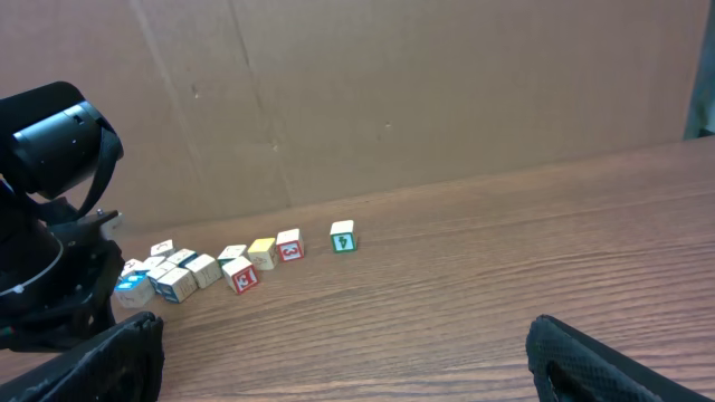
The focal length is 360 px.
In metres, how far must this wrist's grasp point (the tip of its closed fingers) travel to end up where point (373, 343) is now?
0.258

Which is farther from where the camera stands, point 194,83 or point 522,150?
point 522,150

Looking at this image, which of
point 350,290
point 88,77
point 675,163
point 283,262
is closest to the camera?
point 350,290

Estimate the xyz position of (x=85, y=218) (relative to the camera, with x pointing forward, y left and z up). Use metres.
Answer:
(0.321, 0.240, -0.017)

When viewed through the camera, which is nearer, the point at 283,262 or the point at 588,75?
the point at 283,262

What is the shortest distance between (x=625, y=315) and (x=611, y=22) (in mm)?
438

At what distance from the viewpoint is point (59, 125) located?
242mm

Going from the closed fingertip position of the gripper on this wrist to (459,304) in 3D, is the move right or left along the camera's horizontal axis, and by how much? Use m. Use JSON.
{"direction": "right", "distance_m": 0.104}

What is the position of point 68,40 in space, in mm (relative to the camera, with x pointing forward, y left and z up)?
(544, 433, 241)

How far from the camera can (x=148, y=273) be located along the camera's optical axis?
0.474m

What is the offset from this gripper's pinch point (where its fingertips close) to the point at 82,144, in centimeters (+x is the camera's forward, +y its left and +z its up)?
(15.6, 19.0, 7.3)

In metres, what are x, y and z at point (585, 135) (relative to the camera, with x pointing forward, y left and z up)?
(0.591, -0.381, 0.105)

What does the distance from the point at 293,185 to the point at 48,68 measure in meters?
0.420

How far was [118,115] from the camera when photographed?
588 mm

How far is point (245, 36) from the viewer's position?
0.534 meters

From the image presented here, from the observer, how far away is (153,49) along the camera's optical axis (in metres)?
0.544

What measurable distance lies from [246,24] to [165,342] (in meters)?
0.436

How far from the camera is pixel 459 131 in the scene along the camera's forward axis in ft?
1.938

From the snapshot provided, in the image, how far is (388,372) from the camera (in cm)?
30.2

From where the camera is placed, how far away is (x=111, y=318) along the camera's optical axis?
1.026ft

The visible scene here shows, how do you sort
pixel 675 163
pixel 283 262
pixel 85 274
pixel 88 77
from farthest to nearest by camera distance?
pixel 88 77, pixel 675 163, pixel 283 262, pixel 85 274

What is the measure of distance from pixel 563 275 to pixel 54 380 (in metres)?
0.403

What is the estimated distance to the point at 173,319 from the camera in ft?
1.392

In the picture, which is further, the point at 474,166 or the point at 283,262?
the point at 474,166

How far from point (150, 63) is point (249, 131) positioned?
0.581 feet

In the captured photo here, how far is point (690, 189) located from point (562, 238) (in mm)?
197

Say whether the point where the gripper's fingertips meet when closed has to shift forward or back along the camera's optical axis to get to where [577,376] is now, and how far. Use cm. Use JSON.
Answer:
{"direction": "back", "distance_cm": 1.7}
